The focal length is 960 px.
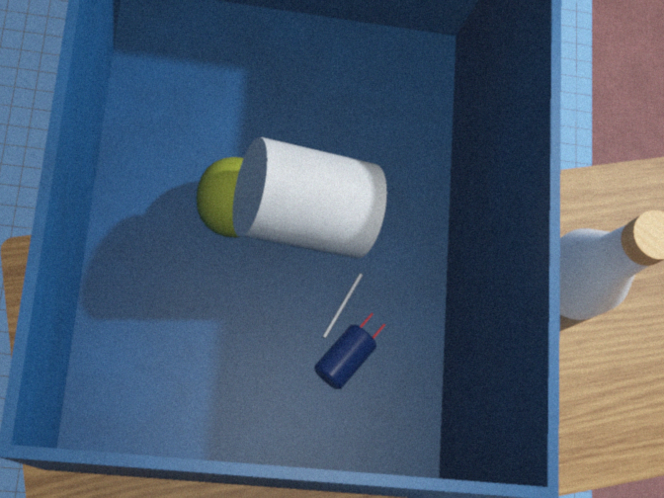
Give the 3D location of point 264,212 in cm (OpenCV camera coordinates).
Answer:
(-4.5, -2.4, 64.4)

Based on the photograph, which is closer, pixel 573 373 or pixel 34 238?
pixel 34 238

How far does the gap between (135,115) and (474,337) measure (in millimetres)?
322

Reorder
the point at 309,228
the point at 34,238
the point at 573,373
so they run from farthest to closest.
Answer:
the point at 573,373
the point at 309,228
the point at 34,238

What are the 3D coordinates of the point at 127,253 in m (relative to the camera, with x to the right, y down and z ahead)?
(-0.158, 0.003, 0.742)

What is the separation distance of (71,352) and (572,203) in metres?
0.430

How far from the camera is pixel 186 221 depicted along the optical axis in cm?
75.6

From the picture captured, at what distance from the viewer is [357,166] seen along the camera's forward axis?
0.678m

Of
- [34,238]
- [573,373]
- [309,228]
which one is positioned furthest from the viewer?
[573,373]

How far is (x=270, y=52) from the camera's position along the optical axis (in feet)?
2.642

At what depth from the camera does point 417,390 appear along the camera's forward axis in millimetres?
754

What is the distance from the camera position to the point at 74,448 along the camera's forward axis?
2.293ft

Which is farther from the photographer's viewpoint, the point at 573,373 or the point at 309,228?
the point at 573,373

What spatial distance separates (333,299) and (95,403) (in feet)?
0.649

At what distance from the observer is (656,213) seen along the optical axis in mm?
572

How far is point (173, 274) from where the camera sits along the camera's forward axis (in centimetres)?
74.4

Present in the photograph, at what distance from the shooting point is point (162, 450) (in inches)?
27.93

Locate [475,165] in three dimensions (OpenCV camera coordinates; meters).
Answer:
(0.110, -0.064, 0.736)

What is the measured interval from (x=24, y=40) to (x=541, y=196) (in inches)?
17.40

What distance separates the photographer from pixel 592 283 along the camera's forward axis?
625mm

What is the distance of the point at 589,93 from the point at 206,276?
378mm

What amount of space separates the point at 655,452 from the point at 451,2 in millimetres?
402
